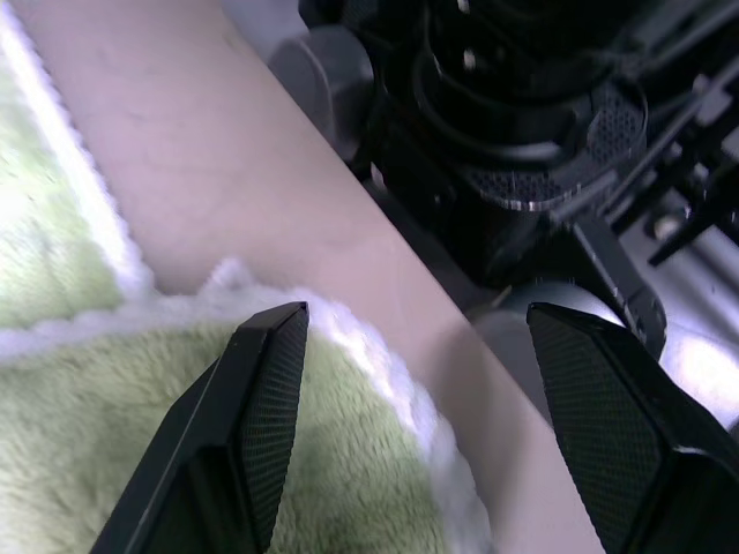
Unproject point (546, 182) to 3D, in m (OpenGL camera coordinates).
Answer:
(0.077, 0.043, -0.199)

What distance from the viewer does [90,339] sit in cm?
9.8

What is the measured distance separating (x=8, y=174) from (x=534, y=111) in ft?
0.590

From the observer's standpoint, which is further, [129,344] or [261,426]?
[129,344]

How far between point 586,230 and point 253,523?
19.0 centimetres

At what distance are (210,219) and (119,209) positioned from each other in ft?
0.078

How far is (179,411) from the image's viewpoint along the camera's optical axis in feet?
0.218

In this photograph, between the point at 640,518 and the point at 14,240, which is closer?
the point at 640,518

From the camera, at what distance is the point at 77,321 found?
0.331 ft

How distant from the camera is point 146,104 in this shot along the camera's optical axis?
0.431ft

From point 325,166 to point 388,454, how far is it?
0.255 ft

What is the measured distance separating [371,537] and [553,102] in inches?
6.67

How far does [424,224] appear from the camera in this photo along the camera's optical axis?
24.6 centimetres

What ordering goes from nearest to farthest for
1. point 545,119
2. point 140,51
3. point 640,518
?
1. point 640,518
2. point 140,51
3. point 545,119

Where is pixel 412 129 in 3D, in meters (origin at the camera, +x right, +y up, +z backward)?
(0.021, 0.074, -0.225)

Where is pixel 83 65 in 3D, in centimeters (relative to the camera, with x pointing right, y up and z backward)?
(-8.6, 6.5, -13.5)

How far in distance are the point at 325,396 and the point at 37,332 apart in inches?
2.57

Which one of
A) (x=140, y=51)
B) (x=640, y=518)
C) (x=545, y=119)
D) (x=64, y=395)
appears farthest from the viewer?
(x=545, y=119)

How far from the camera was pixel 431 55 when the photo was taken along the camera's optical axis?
19.0cm

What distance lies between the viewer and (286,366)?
0.090m

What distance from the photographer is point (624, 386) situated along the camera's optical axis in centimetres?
6.7

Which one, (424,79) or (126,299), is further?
(424,79)

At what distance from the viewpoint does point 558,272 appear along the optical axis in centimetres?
21.5
